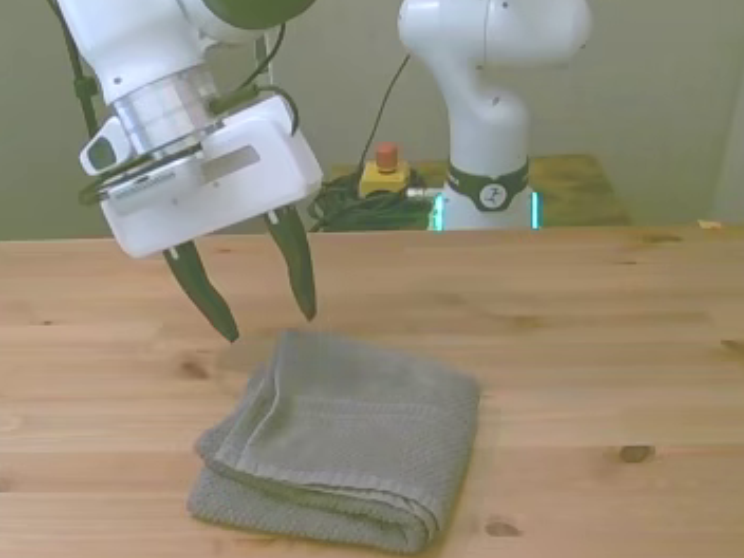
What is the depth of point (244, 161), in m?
0.658
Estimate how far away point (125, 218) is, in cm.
71.8
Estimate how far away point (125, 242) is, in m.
0.728
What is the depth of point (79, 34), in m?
0.633
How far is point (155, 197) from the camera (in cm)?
70.2
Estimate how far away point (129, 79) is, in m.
0.633
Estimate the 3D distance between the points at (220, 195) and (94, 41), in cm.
14.8
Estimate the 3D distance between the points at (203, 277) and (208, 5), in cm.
23.1
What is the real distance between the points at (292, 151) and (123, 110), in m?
0.135
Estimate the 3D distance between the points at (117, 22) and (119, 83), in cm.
4.5
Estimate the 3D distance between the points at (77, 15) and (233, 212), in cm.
18.6
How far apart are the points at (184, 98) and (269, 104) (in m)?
0.065
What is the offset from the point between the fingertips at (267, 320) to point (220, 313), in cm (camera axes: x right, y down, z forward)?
-4.2, -0.5, 0.9
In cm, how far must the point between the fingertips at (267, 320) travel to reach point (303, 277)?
5.9
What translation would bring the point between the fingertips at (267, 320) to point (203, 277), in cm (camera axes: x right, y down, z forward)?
-5.6, -3.7, 0.1
